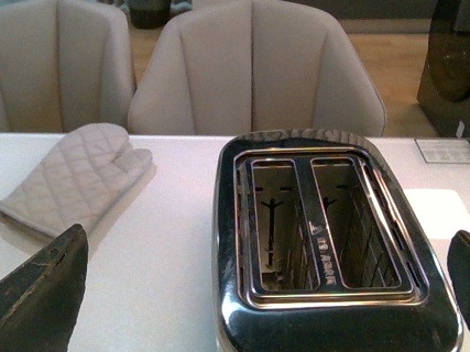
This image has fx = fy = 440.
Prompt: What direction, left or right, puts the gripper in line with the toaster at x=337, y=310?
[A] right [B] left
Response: A

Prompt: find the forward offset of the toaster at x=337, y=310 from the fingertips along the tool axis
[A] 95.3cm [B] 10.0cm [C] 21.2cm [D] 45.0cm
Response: B

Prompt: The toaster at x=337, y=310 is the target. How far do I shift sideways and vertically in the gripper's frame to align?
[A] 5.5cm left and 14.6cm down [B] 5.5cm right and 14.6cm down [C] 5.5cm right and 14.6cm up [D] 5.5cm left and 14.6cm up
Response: B

